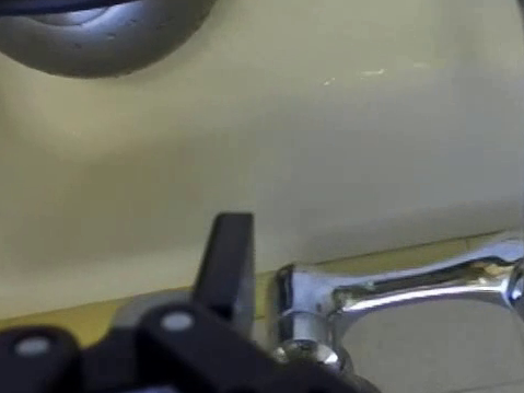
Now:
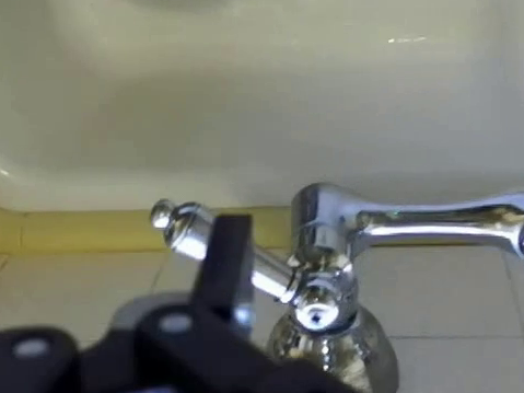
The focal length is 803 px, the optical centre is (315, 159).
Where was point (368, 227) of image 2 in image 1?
[346, 304]
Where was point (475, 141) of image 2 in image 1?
[455, 171]
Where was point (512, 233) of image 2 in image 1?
[499, 286]
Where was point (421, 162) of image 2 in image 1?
[403, 202]
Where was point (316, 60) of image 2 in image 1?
[282, 110]
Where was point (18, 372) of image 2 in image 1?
on the gripper
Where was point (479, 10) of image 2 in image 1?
[439, 33]
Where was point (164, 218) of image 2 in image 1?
hidden
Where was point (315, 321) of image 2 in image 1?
out of view
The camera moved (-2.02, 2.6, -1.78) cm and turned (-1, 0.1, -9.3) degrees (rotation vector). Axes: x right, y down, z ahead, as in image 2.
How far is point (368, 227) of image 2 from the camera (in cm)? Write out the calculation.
In image 1: (346, 304)
Lens distortion: small
Corrected for the turn = (346, 304) rotated by (1, -0.1, 9.3) degrees = (322, 293)
Shift in y = 293 - 227 = 66 px
Pixels from centre = 293 - 159 = 134 px
Depth = (focal length × move down - pixels from centre × move ahead) / shift = (803 × 2.6 - 134 × (-1.78)) / 66 = (2087.8 - (-238.52)) / 66 = 2326.32 / 66 = 35.2 cm
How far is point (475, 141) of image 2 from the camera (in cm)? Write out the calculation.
In image 1: (455, 171)
Lens distortion: small
Corrected for the turn = (455, 171) rotated by (1, -0.1, 9.3) degrees = (451, 179)
Shift in y = 179 - 141 = 38 px
Pixels from centre = 179 - 159 = 20 px
Depth = (focal length × move down - pixels from centre × move ahead) / shift = (803 × 2.6 - 20 × (-1.78)) / 38 = (2087.8 - (-35.6)) / 38 = 2123.4 / 38 = 55.9 cm
